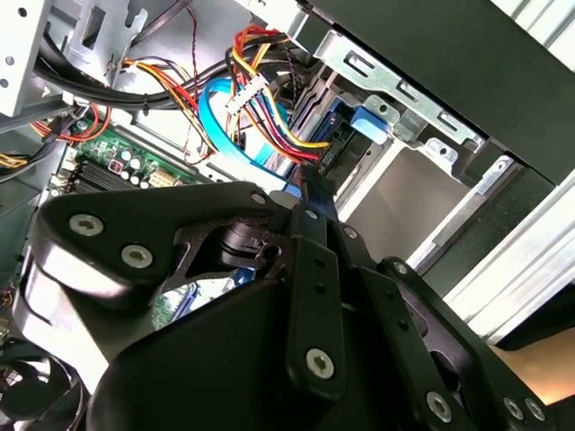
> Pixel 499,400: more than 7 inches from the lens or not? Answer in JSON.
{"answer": false}
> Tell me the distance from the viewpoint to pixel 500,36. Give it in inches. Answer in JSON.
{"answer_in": 5.3}
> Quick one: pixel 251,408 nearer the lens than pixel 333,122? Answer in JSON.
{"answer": true}
